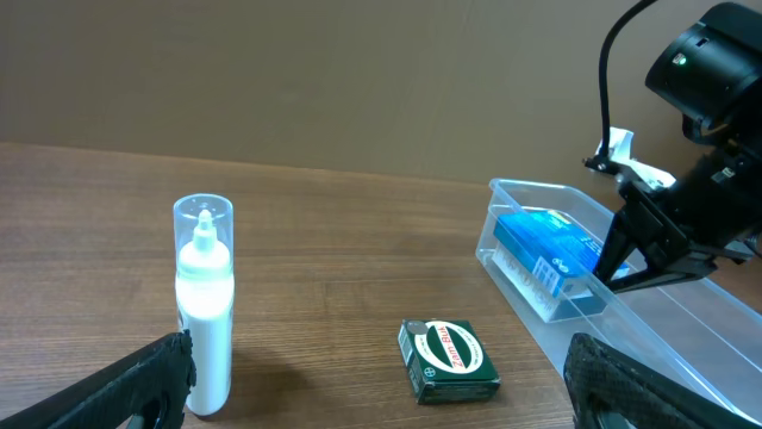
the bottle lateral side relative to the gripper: left
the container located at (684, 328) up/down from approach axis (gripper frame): down 178mm
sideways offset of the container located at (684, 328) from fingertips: right 281mm
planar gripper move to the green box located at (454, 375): right 53mm and down 158mm
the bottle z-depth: 199mm
